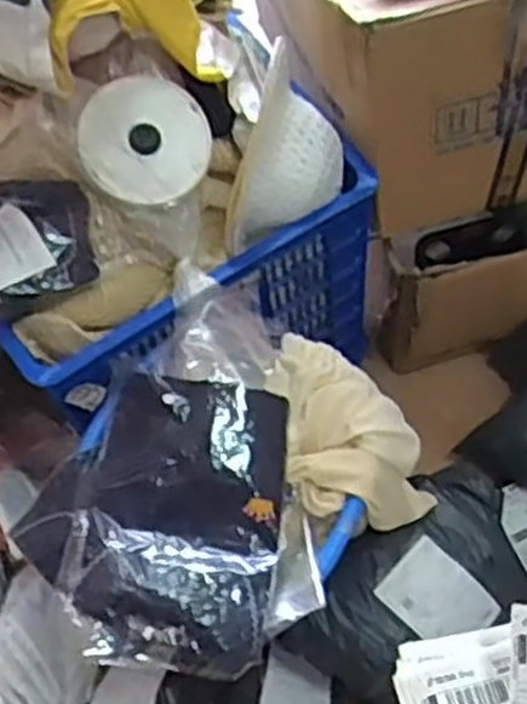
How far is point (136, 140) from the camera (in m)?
1.02
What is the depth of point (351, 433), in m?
1.03
